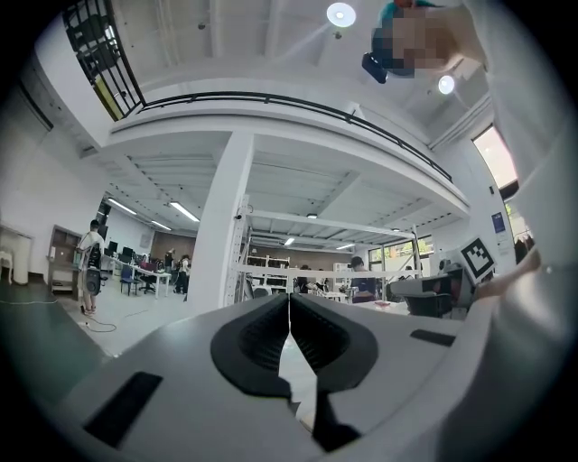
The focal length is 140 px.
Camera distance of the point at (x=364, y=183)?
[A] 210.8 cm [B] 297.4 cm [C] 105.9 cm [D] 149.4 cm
A
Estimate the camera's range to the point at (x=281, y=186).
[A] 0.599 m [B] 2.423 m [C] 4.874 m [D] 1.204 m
B
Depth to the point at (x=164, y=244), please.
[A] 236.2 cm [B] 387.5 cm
B
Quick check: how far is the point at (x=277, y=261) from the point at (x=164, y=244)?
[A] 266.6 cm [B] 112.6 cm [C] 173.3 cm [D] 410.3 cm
D
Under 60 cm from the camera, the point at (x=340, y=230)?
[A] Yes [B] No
B
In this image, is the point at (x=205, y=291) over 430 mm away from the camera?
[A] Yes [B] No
A
